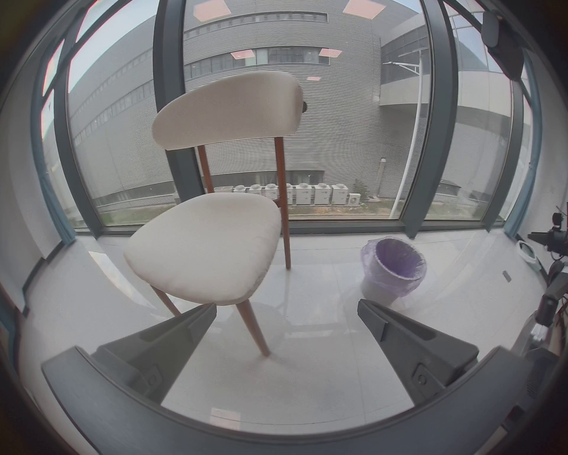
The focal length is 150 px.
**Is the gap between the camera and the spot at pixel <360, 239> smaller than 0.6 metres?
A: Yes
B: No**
B

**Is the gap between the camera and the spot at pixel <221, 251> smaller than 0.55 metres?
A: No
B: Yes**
B

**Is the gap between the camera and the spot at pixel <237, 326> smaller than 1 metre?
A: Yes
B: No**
A

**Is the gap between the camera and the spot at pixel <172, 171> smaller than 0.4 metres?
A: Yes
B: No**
B

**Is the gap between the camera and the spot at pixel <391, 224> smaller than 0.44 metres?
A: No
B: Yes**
A

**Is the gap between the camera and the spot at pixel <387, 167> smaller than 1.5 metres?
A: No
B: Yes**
B

